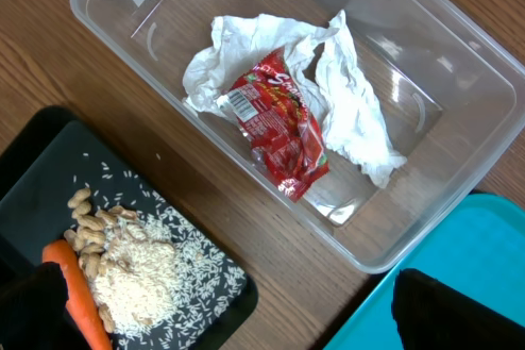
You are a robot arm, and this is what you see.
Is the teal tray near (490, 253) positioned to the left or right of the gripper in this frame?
Right.

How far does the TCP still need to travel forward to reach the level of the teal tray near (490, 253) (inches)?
7.4 in.

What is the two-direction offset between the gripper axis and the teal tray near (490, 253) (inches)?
10.0 in to the right, 6.2 in down.

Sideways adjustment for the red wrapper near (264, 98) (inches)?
1.1 in to the right.

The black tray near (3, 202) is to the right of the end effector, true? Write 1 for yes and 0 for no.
0

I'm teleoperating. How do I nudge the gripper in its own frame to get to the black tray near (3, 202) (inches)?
9.3 in to the left, 5.0 in down, 9.1 in forward.

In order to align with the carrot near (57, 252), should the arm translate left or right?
Left.

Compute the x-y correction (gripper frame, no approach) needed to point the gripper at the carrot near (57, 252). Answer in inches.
6.6 in to the left, 6.1 in down.

